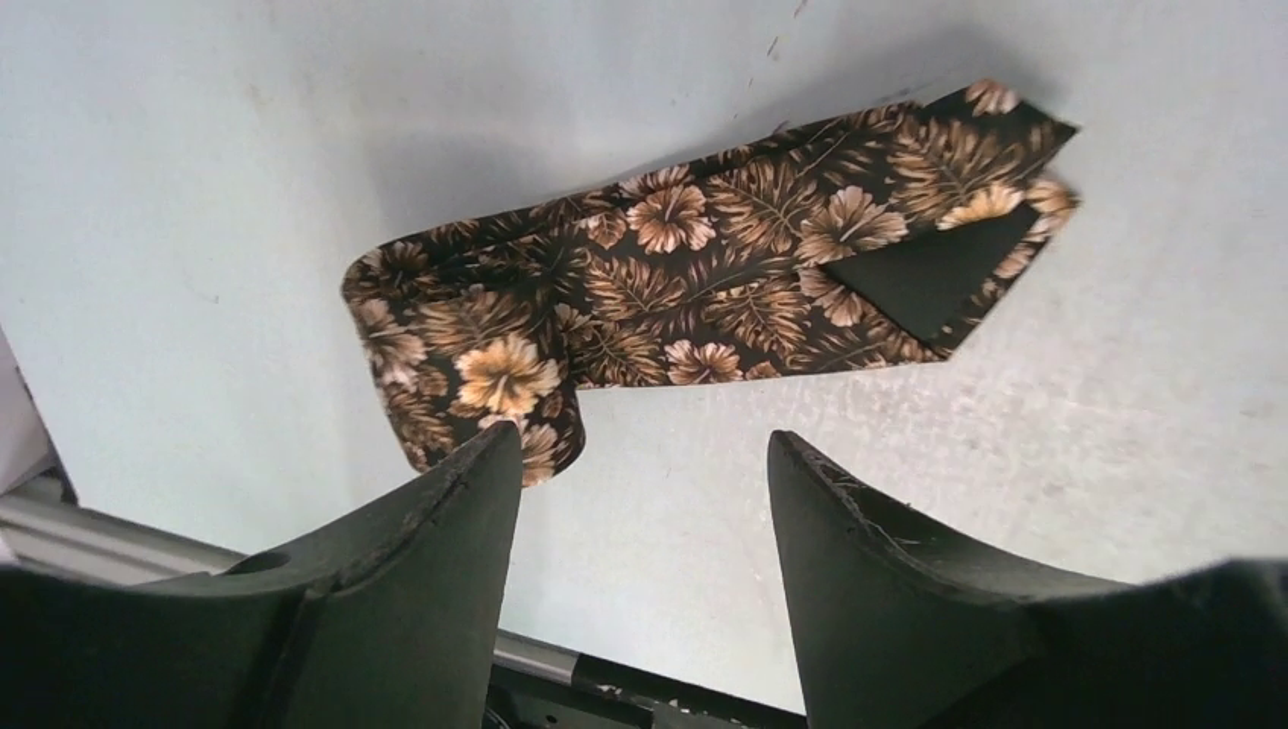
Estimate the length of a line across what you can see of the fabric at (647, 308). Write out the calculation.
True size ≈ 19.7 cm
Opposite edges: (377, 386), (1065, 189)
Size in the image = sqrt((1065 - 377)^2 + (386 - 189)^2) = 716 px
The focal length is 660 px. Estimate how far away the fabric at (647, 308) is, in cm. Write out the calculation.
Distance = focal length * true size / size in the image = 660 * 19.7 / 716 = 18.2 cm
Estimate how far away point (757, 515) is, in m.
0.25
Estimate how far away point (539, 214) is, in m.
0.21
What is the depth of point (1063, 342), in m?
0.19
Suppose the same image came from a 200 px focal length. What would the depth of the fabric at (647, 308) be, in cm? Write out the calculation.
Distance = focal length * true size / size in the image = 200 * 19.7 / 716 = 5.5 cm
